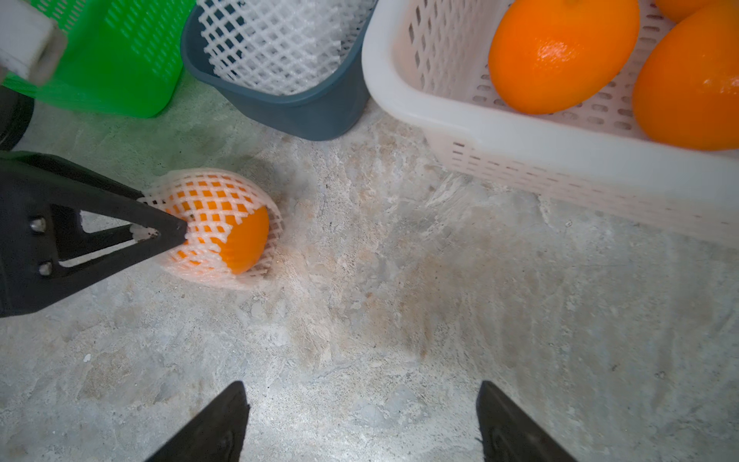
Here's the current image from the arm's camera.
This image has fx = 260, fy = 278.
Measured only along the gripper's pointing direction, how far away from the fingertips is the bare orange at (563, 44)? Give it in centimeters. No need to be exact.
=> 12 centimetres
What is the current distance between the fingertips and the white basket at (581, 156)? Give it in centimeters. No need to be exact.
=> 11 centimetres
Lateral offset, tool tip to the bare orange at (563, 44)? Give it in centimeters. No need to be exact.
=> Right 11 centimetres
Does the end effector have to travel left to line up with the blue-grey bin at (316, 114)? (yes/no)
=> Yes
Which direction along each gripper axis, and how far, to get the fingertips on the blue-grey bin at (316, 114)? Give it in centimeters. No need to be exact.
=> Left 3 centimetres, up 8 centimetres and forward 16 centimetres
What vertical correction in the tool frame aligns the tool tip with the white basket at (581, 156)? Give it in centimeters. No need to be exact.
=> Up 7 centimetres
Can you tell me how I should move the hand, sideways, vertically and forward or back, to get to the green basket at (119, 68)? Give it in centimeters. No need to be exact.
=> Left 23 centimetres, up 12 centimetres and forward 23 centimetres
